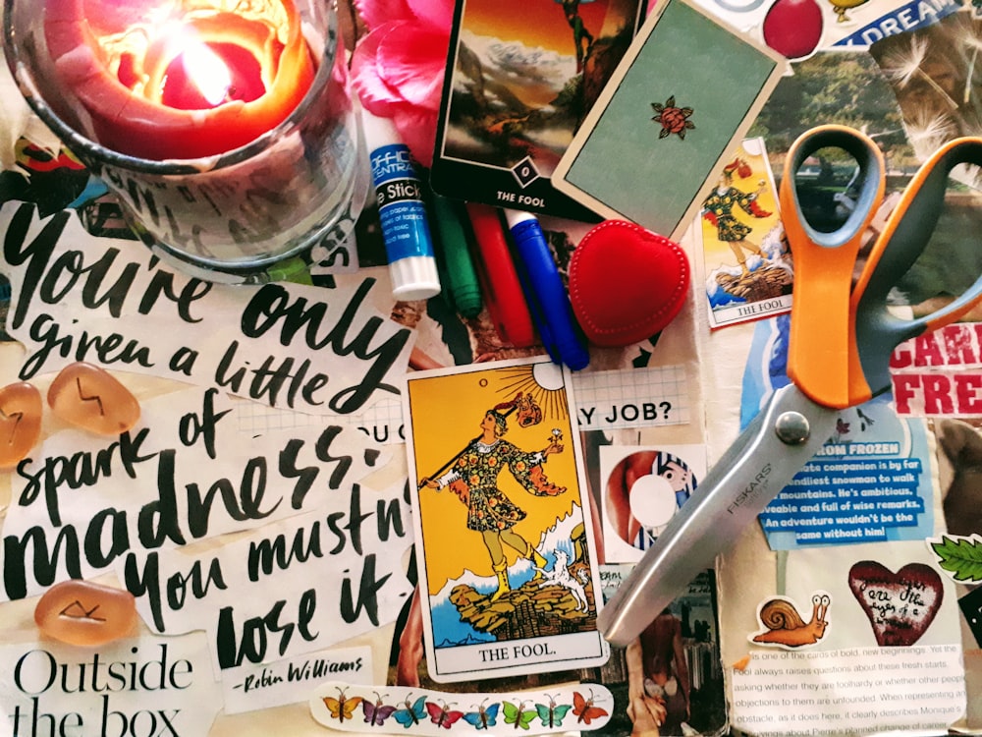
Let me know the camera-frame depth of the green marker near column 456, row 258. 0.431 metres
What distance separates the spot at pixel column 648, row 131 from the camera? 0.440 metres
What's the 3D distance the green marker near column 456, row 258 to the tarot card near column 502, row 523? 0.103 metres
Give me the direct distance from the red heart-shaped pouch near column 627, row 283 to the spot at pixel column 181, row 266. 0.175 metres
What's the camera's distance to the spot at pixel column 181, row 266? 0.444 metres
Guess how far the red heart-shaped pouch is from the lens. 0.418 metres
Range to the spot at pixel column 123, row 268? 0.445 metres
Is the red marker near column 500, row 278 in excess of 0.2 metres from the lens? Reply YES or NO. YES
